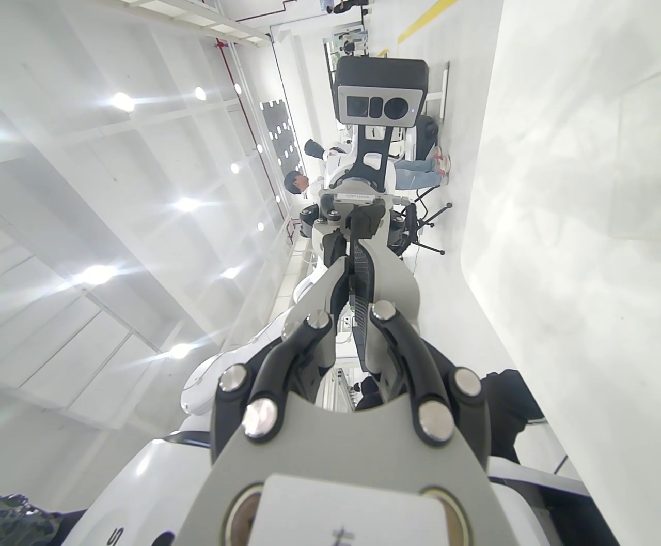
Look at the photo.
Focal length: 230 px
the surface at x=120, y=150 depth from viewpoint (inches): 136.2
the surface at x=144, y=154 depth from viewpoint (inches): 148.2
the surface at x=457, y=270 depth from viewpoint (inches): 92.8
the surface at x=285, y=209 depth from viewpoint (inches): 289.3
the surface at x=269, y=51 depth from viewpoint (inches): 226.2
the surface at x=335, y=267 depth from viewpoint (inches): 4.5
